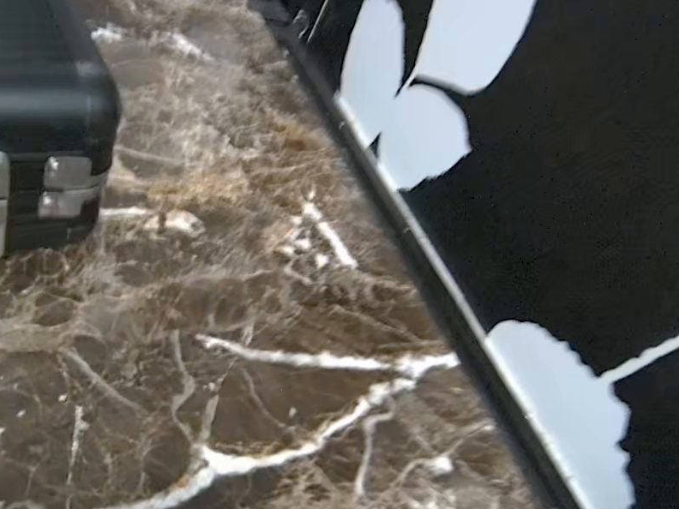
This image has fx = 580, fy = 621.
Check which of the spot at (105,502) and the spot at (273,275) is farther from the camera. spot at (273,275)
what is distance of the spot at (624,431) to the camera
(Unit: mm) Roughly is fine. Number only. 294
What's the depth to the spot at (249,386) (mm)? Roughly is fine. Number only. 208
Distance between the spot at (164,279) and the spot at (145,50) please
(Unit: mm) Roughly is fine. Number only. 157
